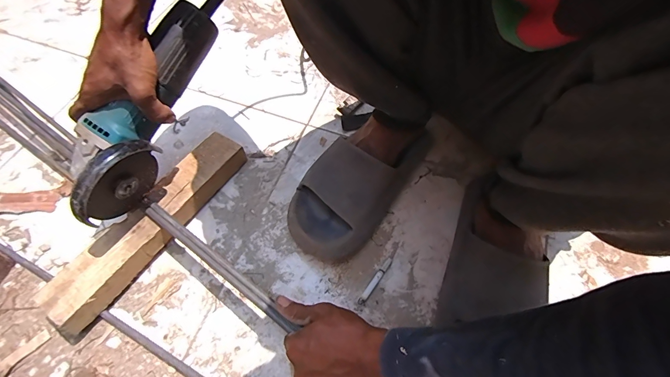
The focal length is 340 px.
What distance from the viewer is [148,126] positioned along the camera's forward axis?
40.0 cm

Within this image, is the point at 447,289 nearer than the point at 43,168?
Yes

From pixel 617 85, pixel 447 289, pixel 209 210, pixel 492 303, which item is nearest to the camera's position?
pixel 617 85

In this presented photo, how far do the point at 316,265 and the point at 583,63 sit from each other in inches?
14.34

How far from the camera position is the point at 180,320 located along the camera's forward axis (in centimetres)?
42.1

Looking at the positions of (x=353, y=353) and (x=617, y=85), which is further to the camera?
(x=353, y=353)

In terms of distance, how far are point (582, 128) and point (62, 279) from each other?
0.515 meters

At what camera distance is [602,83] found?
17.1 centimetres

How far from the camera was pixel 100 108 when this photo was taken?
38.2cm

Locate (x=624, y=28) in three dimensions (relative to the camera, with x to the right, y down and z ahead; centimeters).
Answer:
(12.8, -7.1, 15.1)

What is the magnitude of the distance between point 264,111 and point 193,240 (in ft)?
0.896

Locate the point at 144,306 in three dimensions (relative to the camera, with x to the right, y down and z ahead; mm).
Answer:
(-238, 146, 425)

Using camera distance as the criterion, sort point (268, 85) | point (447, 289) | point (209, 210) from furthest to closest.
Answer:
1. point (268, 85)
2. point (209, 210)
3. point (447, 289)

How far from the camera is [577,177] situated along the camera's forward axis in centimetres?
20.4

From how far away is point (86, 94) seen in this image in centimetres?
37.2

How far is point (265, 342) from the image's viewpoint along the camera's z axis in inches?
16.23

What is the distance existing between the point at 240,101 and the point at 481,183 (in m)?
0.424

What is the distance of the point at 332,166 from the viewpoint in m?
0.478

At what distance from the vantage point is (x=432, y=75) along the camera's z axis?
1.218 feet

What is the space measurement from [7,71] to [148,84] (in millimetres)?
493

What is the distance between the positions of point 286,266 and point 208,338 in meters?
0.125

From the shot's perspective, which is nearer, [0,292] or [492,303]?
[492,303]

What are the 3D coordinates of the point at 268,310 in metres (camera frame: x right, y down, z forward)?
(-0.073, 0.133, 0.370)
